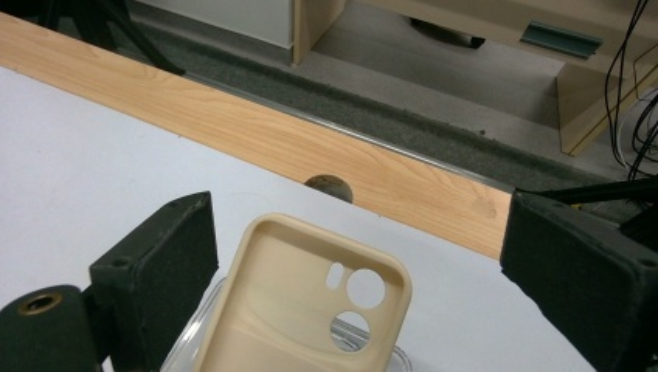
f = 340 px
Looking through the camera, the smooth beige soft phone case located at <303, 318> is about 6.3 inches away.
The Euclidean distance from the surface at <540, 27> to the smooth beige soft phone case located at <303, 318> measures 48.3 inches.
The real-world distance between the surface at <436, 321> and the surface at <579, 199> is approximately 40.8 inches.
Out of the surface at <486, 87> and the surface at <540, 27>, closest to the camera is the surface at <540, 27>.
